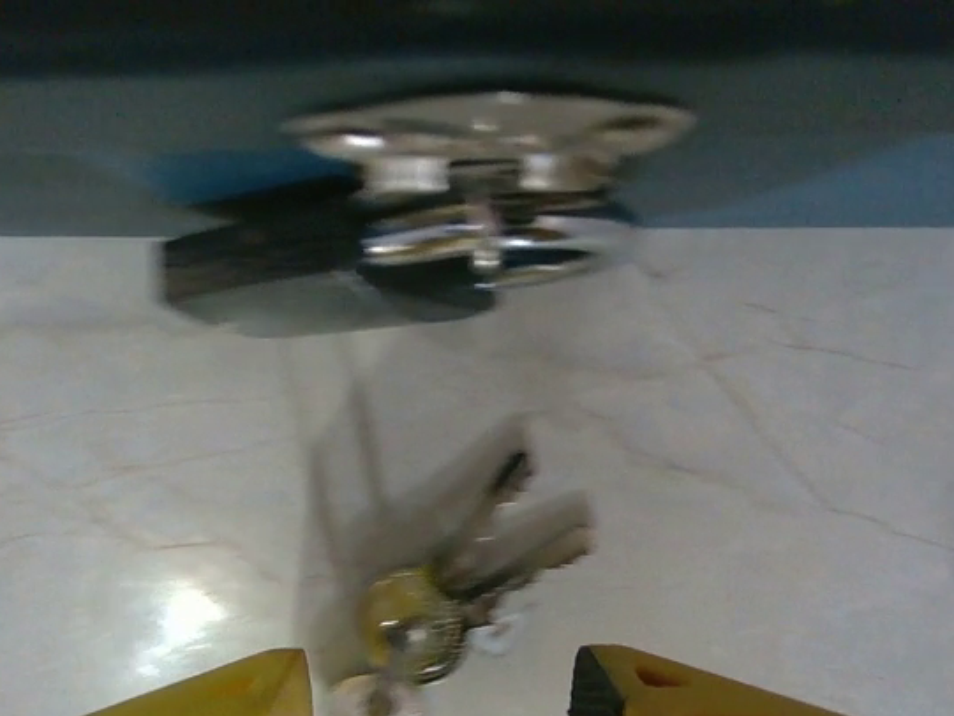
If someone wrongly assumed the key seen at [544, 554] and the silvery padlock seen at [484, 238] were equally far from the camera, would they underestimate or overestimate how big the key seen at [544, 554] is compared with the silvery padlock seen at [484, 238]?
underestimate
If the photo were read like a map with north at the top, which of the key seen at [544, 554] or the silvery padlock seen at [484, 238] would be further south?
the key
